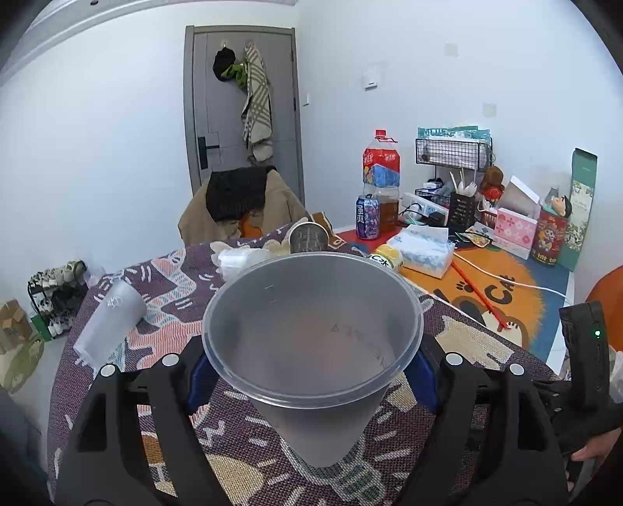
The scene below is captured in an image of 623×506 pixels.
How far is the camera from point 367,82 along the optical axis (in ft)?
3.434

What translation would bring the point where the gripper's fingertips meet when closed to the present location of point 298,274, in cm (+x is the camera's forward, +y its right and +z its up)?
(0.2, -0.7, 2.1)

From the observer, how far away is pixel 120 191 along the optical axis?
4.174 feet

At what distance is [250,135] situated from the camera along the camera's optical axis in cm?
150.8

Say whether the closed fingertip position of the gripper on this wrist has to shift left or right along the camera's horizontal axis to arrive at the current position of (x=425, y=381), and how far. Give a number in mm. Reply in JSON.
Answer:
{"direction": "right", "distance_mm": 42}

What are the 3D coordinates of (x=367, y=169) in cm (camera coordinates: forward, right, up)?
(66.1, 16.5, 23.3)

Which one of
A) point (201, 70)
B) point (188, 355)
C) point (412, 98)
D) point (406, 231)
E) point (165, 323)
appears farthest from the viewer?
point (201, 70)

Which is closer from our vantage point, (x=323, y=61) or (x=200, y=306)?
(x=200, y=306)

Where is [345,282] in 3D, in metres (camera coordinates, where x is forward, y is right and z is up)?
(0.127, 0.018, -0.018)

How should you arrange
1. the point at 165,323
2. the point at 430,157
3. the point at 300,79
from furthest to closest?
the point at 300,79, the point at 430,157, the point at 165,323

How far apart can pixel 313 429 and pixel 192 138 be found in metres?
1.814

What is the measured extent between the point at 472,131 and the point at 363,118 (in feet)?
2.307

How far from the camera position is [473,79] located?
57.1 centimetres

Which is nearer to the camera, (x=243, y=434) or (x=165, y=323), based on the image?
(x=243, y=434)

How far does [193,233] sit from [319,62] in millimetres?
1418

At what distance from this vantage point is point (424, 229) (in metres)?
0.466

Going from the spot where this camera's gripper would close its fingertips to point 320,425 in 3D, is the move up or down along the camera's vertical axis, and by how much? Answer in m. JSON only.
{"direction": "down", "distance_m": 0.035}

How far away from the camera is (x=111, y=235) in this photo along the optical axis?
1.322 metres

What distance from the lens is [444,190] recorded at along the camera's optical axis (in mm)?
732

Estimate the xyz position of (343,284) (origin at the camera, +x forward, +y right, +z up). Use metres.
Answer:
(0.128, 0.017, -0.019)

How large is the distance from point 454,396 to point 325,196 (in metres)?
1.758

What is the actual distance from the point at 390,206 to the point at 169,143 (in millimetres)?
1552

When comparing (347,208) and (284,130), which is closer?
(347,208)

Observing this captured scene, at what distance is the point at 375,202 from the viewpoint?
1.990ft

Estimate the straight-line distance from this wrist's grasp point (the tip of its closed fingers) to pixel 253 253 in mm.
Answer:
292

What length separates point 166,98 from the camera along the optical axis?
3.954 feet

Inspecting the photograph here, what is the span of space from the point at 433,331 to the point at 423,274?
0.180m
